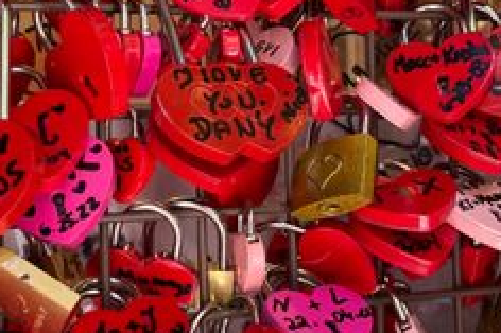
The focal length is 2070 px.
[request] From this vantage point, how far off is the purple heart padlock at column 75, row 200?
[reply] Around 68.7 cm.
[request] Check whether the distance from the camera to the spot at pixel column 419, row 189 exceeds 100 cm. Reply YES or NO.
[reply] NO
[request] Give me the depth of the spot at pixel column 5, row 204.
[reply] Somewhere near 65.7 cm.
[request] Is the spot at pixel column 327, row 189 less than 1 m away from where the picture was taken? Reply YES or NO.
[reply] YES
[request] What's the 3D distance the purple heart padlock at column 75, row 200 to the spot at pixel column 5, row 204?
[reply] Roughly 3.6 cm.
